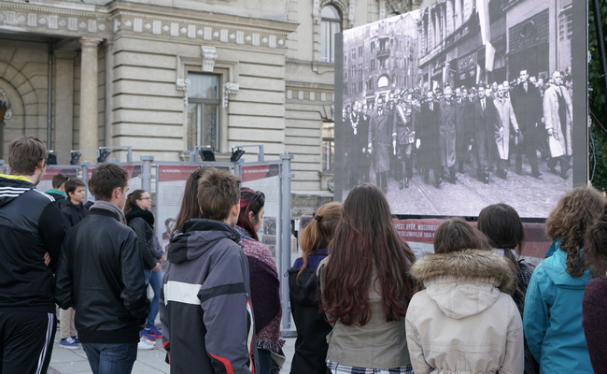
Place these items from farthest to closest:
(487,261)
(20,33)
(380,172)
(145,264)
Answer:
(20,33) > (380,172) > (145,264) > (487,261)

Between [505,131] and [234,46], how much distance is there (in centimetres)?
1362

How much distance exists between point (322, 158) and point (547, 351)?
2558 cm

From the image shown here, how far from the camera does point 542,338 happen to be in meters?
4.07

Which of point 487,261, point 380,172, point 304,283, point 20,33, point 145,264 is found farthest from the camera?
point 20,33

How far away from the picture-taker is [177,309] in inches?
158

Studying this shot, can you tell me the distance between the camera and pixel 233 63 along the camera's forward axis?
22547 millimetres

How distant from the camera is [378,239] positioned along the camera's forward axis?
4.07 m

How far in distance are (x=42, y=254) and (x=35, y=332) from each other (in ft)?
1.71

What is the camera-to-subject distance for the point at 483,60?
10.7 meters

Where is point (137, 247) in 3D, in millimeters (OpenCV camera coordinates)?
(-1135, 412, 5098)

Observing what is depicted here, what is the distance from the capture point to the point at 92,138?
21.3 m

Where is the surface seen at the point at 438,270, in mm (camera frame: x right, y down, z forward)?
(676, 419, 3732)

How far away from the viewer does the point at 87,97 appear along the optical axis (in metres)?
21.2

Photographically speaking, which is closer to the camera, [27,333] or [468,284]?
[468,284]

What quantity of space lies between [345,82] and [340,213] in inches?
390

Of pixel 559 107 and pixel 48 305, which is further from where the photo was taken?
pixel 559 107

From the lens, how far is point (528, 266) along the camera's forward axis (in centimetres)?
464

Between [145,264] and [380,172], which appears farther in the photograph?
[380,172]

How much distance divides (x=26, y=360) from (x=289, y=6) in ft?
81.3

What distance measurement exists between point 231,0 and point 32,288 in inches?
734

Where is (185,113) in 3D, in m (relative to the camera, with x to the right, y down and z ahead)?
(-3.49, -2.17, 22.02)

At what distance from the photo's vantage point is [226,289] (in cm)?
381
